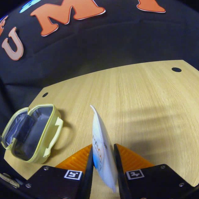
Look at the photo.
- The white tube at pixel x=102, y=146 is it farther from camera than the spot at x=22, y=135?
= no
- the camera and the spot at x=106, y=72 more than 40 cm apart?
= yes
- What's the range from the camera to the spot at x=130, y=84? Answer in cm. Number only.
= 41.3
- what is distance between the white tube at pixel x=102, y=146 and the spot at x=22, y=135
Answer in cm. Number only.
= 41.7
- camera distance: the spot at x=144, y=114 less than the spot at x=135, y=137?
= no
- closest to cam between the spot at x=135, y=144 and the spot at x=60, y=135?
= spot at x=135, y=144
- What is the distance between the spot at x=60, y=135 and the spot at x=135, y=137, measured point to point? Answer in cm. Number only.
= 26.0
